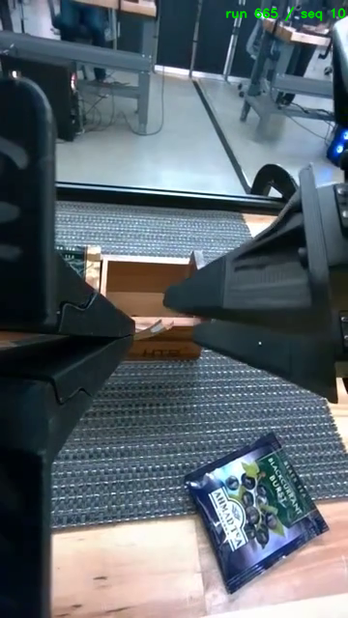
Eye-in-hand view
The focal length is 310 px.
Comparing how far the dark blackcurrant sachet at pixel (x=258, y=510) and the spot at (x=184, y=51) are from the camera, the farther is the spot at (x=184, y=51).
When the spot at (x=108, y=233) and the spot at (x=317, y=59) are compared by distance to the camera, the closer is the spot at (x=108, y=233).
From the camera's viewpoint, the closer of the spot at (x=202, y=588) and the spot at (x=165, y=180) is the spot at (x=202, y=588).
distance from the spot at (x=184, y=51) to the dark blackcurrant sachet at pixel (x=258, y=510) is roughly 4.40 m
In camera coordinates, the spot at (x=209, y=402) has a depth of 0.25 m.
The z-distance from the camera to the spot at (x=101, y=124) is 2.63 m.
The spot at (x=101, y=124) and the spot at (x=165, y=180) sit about 0.98 m from each other.
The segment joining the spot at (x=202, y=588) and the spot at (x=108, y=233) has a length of 0.33 m.
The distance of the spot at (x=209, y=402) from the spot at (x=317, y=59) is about 3.50 m.
